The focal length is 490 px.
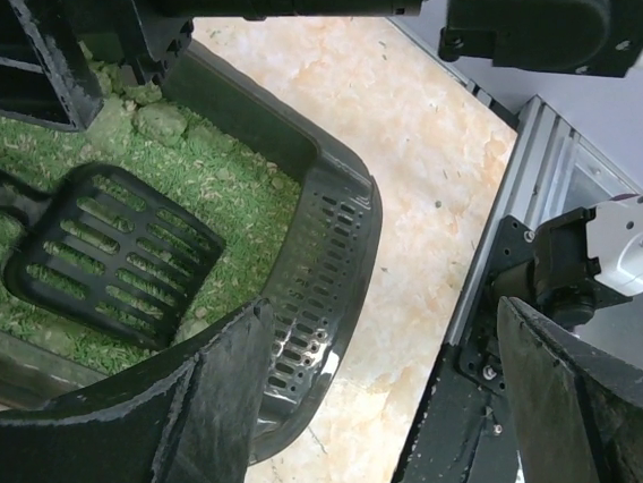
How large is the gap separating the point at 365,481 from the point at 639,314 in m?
0.43

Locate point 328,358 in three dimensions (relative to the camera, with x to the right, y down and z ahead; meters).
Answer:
(0.006, 0.080, 0.337)

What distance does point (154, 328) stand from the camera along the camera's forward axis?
0.36m

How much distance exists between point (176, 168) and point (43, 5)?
229 millimetres

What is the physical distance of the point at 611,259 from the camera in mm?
345

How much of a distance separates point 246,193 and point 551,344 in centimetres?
34.5

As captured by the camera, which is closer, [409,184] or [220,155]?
[220,155]

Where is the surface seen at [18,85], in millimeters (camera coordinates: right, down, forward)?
(-113, -58, 198)

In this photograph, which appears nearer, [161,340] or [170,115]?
[161,340]

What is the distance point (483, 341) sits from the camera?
1.526 ft

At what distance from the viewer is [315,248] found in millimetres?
365

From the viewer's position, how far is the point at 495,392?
0.46 meters

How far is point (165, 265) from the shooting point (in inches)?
14.72

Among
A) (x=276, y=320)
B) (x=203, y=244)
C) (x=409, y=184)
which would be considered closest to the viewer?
(x=276, y=320)

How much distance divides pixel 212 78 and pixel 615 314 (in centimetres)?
52.8

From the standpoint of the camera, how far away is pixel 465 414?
441 mm

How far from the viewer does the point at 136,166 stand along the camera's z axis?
1.266ft

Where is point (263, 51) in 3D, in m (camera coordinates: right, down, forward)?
(-0.056, -0.187, 0.495)

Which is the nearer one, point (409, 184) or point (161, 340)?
point (161, 340)

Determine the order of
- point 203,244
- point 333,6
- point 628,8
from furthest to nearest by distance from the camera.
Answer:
point 203,244 > point 333,6 > point 628,8

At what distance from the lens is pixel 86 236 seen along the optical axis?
35.6 cm

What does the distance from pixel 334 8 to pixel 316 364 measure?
0.23 meters

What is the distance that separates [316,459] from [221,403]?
31.1 cm
